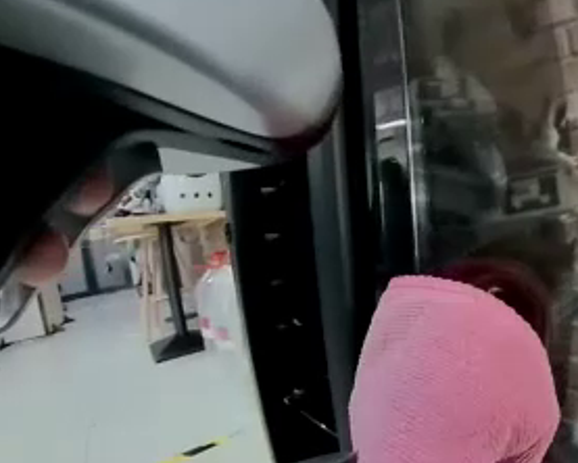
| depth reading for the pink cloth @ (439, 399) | 6.7 centimetres |
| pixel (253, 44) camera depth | 4.9 centimetres |
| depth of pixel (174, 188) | 170.2 centimetres |
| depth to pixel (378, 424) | 7.3 centimetres |
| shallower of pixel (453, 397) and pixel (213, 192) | pixel (453, 397) |
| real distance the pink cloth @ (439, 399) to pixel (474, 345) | 2.0 centimetres |
